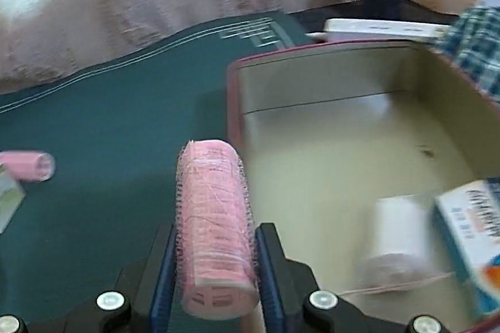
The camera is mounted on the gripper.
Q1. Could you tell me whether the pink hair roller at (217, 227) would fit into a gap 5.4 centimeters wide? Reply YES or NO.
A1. YES

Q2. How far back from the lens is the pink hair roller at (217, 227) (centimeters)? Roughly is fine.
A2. 11 centimeters

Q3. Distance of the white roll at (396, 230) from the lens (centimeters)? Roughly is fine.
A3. 16 centimeters

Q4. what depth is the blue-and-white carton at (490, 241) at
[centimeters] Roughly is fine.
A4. 15 centimeters

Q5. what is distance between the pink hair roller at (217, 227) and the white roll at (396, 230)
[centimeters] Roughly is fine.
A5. 10 centimeters

